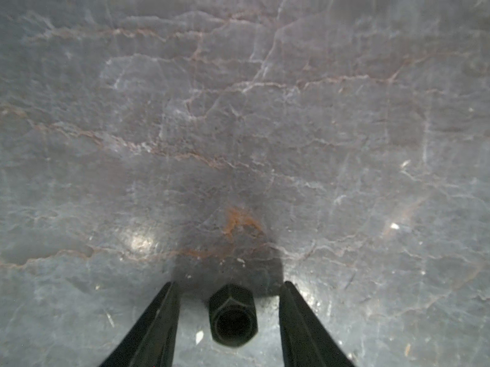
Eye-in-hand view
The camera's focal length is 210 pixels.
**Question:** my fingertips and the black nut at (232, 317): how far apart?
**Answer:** approx. 9 mm

